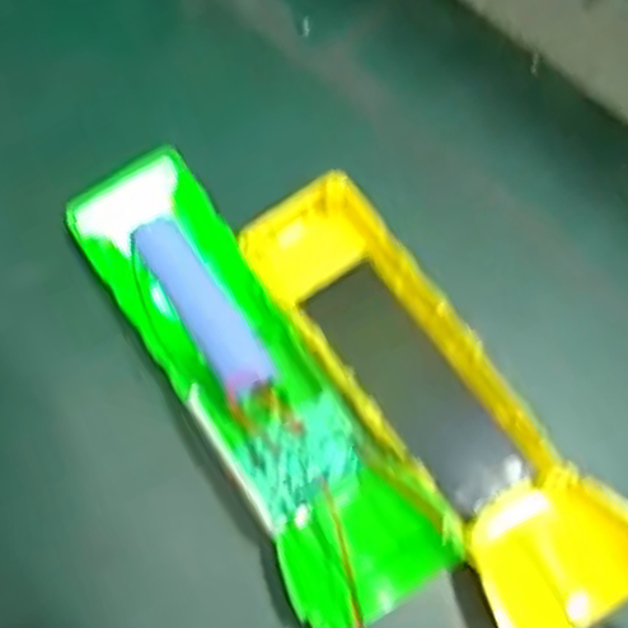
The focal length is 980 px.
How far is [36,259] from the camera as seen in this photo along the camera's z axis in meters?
0.343

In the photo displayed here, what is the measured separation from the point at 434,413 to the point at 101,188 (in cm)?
18.3

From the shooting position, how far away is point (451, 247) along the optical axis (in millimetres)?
360

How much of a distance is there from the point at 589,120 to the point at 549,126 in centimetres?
1.4

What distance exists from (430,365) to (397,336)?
0.020 meters

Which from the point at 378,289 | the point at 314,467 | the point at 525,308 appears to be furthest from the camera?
the point at 378,289

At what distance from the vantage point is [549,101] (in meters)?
0.365

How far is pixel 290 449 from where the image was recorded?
0.975 feet

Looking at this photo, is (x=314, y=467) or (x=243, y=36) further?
(x=243, y=36)

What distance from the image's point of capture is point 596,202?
1.179 feet

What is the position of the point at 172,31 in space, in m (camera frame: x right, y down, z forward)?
(-0.052, -0.103, 0.369)

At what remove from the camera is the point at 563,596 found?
0.308m

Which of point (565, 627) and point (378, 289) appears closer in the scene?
point (565, 627)

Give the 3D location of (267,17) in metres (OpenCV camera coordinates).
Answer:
(-0.017, -0.108, 0.369)

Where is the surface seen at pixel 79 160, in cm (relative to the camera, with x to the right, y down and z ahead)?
(-8.4, -5.5, 35.4)

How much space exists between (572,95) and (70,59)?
18.3 centimetres

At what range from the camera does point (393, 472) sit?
0.975 feet

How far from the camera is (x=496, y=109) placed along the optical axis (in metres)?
0.365

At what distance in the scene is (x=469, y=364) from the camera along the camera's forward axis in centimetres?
31.9

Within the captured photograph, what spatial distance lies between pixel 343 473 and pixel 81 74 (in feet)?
0.590

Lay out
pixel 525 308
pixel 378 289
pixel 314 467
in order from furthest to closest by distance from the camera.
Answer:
pixel 378 289
pixel 525 308
pixel 314 467

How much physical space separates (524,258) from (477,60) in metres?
0.074
